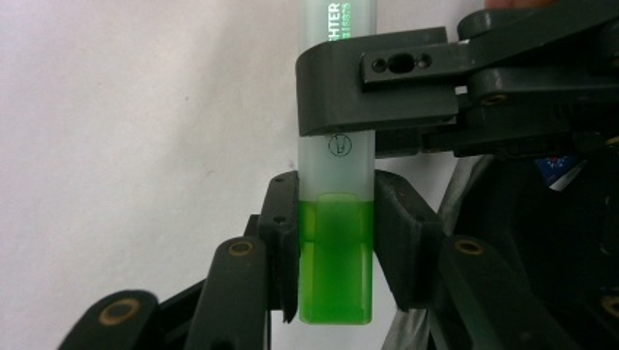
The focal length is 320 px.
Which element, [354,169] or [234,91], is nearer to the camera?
[354,169]

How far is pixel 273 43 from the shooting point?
16.4 centimetres

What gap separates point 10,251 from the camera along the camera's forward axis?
0.441 ft

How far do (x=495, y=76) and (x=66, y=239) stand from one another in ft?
0.56

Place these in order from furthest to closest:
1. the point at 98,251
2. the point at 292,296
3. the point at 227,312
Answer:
the point at 98,251 → the point at 292,296 → the point at 227,312

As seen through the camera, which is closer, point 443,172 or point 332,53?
point 332,53

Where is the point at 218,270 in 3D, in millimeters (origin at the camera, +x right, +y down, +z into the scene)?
(-18, 19, 61)

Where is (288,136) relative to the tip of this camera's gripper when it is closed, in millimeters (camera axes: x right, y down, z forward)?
(-21, -27, 50)

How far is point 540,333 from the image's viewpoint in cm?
4.6

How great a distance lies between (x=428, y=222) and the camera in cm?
6.9

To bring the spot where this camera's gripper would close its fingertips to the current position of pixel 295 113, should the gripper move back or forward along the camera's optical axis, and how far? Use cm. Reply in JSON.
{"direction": "forward", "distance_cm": 5.1}

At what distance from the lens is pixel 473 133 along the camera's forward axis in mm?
104

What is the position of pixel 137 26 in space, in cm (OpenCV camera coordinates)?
(-8.2, -7.1, 15.0)

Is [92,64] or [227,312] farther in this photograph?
[92,64]

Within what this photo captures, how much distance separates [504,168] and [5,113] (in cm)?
35.6

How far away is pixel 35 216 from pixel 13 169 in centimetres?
2.2

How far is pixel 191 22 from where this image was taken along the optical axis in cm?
15.6

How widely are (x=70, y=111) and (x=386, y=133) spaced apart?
13.9 cm

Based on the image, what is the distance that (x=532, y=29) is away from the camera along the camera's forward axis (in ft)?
0.18

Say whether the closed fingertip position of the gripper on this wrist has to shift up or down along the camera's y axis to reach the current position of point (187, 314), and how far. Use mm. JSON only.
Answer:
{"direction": "down", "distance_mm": 21}

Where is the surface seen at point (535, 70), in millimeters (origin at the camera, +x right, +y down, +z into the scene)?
(42, -19, 58)

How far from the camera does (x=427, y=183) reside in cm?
18.0

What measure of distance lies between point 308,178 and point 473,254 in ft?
0.14

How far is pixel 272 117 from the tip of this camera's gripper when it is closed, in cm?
6.7

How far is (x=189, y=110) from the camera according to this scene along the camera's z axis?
0.503 feet

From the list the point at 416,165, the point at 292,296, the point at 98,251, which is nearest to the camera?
the point at 292,296
